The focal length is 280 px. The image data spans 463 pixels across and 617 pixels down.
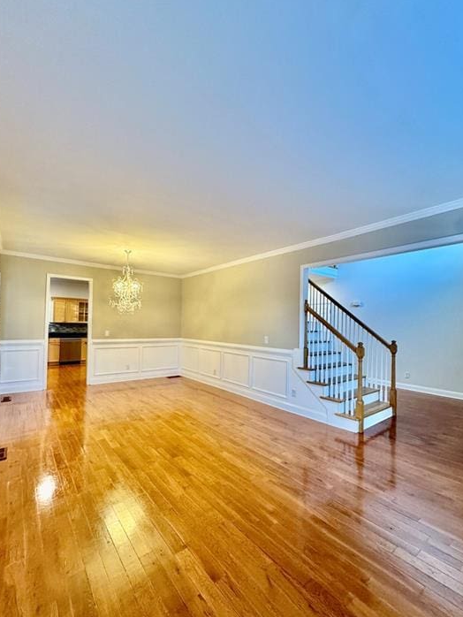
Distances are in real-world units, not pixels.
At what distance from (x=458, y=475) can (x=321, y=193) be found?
9.92 feet

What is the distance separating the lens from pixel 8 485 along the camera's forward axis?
87.9 inches

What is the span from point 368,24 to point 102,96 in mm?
1386

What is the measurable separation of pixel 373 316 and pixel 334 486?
5267mm

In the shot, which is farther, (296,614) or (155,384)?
(155,384)

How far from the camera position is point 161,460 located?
2730mm

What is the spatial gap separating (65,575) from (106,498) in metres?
0.68

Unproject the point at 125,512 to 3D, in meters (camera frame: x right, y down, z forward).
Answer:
(-0.77, 1.50, 1.95)

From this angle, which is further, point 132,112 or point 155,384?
point 155,384

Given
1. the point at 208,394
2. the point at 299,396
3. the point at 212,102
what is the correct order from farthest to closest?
1. the point at 208,394
2. the point at 299,396
3. the point at 212,102

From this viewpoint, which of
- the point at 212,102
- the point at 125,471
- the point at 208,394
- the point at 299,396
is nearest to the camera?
the point at 212,102

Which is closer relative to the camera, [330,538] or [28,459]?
[330,538]

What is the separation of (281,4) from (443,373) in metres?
6.59

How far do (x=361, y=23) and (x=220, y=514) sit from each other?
9.48 ft

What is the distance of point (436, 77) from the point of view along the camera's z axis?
1.51m

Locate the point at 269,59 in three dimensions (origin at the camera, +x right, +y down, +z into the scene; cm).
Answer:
(18, -120, 141)

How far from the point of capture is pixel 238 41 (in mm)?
1326

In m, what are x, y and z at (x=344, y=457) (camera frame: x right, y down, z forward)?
(1.20, 1.61, 2.93)

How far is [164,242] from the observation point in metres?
4.50

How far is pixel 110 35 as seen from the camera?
130 cm

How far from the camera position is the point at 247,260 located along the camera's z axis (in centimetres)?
548

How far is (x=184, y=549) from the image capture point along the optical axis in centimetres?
165

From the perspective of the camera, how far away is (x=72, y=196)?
2.93 meters
